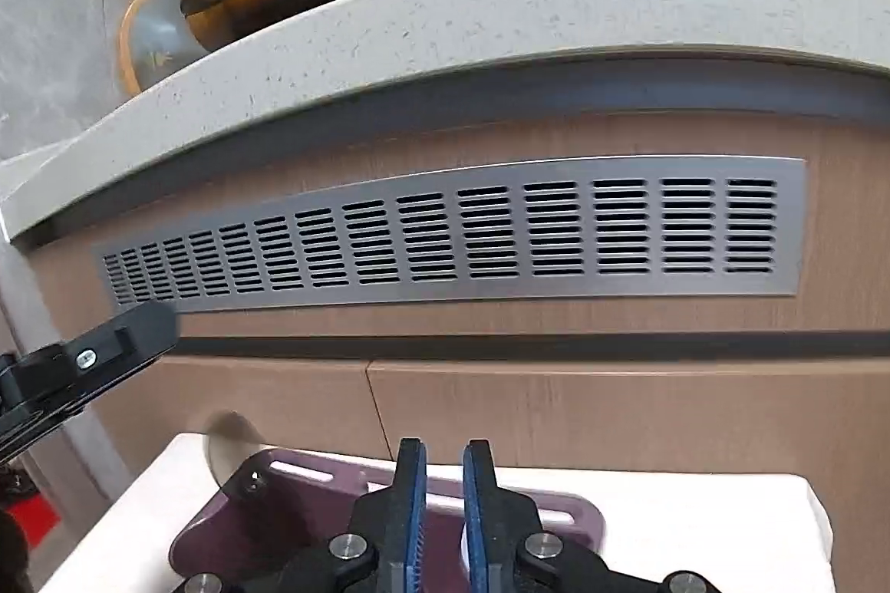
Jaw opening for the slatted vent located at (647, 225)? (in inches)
3.1 in
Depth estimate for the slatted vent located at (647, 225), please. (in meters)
0.235 m
